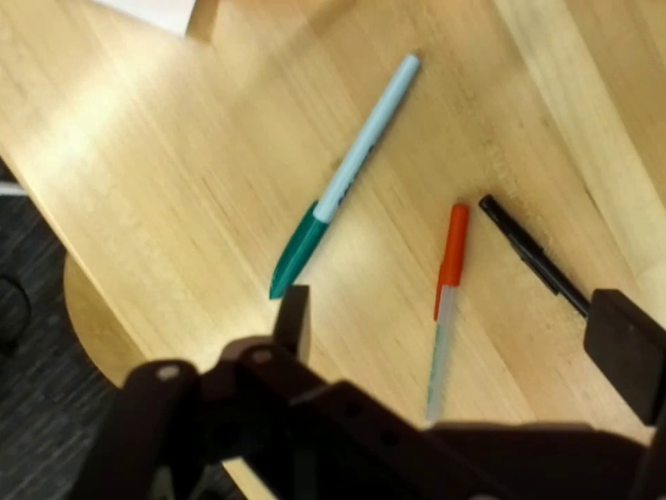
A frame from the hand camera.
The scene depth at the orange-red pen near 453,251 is 25.8 centimetres.
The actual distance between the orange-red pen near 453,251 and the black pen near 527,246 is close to 3.8 centimetres.
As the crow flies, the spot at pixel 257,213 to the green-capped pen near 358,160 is 6.5 centimetres.
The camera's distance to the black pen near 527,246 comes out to 25.4 centimetres.
